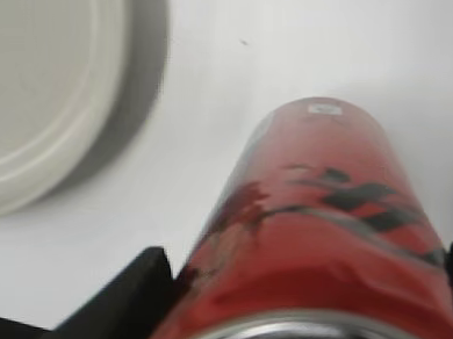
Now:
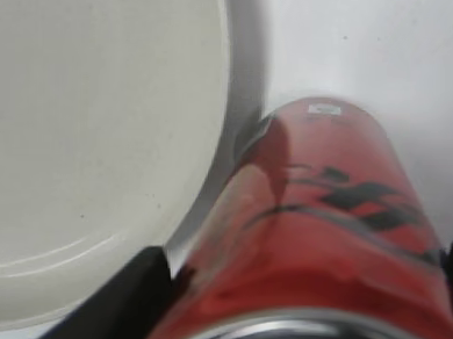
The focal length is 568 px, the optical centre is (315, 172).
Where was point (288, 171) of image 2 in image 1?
moved
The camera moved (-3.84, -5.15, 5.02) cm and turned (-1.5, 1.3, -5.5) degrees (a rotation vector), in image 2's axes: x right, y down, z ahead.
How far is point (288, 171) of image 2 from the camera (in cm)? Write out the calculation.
Match in image 1: it moved, so can't triangulate
Depth ≈ 12.1 cm
